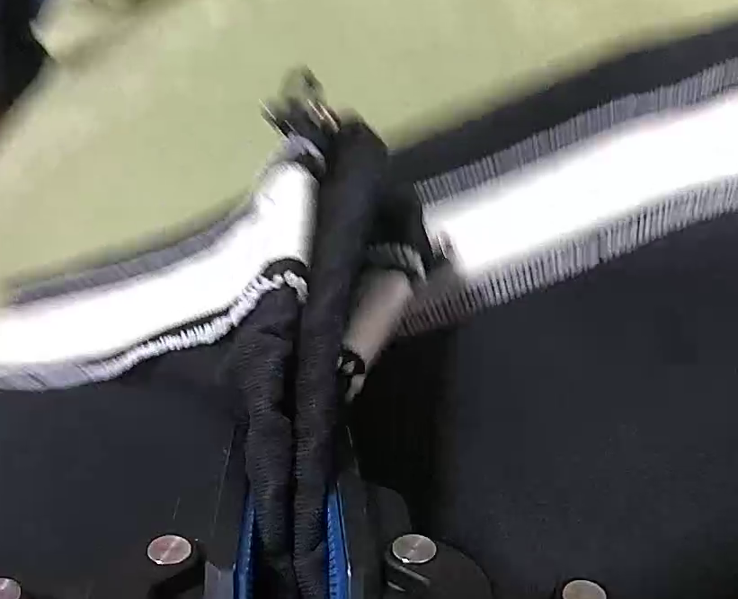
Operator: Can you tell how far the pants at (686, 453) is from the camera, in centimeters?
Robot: 10.9 cm
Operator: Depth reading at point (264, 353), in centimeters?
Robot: 11.3 cm
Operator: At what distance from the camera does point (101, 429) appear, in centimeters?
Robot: 19.3 cm
